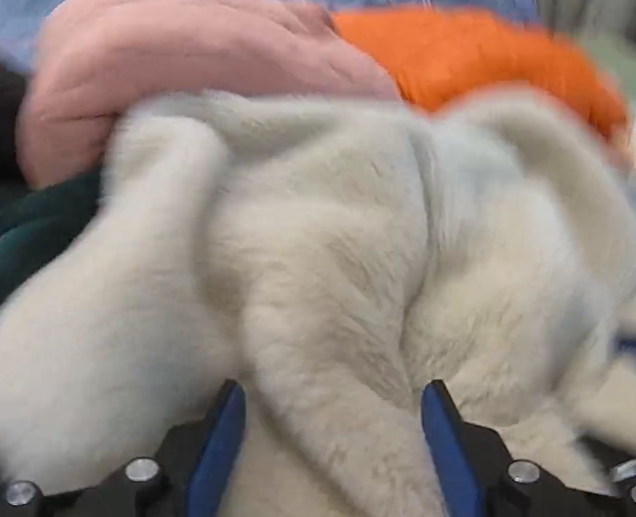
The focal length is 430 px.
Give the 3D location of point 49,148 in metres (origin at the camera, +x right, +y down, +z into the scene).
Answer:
(-0.133, -0.056, 0.179)

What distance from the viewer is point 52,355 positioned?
94 mm

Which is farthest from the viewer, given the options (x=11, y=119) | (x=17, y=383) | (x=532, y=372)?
(x=11, y=119)

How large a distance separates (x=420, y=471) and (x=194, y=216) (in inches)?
3.91

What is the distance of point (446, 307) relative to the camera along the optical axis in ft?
0.46

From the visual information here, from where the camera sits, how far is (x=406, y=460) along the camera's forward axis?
0.10m

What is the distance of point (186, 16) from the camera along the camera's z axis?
19.4cm

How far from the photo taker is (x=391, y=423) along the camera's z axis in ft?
0.36

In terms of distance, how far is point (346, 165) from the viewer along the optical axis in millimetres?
153

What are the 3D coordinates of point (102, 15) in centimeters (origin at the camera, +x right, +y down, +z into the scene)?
(-11.6, -13.3, 18.5)

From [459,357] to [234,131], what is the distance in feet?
0.38

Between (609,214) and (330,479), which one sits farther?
(609,214)

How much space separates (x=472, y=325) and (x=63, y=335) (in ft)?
0.40

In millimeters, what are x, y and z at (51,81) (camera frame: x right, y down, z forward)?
(-126, -86, 163)

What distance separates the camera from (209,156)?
146mm

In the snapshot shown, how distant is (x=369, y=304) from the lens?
12.7 centimetres

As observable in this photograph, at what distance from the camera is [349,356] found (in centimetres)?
11.8

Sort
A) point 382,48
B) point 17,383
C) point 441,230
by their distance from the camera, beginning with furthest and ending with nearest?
1. point 382,48
2. point 441,230
3. point 17,383

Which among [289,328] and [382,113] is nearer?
[289,328]

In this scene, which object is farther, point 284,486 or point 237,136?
point 237,136

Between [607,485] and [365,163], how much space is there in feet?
0.44

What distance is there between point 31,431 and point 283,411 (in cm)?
6.7

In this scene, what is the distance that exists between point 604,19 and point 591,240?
1.38m
